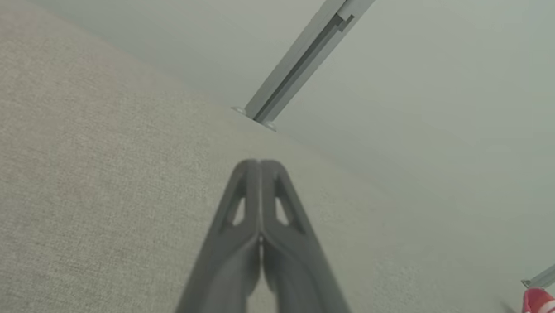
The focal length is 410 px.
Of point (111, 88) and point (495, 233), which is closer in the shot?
point (111, 88)

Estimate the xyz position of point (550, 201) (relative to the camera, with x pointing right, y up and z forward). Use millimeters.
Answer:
(689, -113, 1027)

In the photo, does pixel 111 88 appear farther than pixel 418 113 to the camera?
No

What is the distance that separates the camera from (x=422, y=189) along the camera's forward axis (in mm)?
974

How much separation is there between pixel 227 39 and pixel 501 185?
738 mm

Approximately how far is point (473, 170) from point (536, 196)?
0.20 metres

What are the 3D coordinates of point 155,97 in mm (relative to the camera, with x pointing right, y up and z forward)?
(-114, 56, 377)

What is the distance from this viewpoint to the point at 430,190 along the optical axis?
97.9 cm

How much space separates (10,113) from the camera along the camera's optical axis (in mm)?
247

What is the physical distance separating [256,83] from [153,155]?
50.6 centimetres

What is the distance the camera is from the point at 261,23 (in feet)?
2.36

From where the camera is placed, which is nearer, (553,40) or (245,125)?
(245,125)

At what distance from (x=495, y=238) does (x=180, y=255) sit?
3.505 ft

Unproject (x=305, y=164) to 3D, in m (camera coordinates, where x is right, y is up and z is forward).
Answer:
(0.033, -0.009, 0.465)

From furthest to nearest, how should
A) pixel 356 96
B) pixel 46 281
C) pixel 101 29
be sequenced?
pixel 356 96 > pixel 101 29 > pixel 46 281

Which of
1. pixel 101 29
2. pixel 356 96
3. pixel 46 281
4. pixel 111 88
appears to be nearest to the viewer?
pixel 46 281

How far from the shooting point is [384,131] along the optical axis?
2.884ft

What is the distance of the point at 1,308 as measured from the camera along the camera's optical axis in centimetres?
16.9

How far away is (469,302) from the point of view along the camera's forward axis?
46.0 cm

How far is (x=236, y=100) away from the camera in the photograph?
799mm

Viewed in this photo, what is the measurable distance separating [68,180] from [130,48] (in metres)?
0.54

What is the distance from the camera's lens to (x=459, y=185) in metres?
0.98

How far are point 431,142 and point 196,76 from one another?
52.8cm
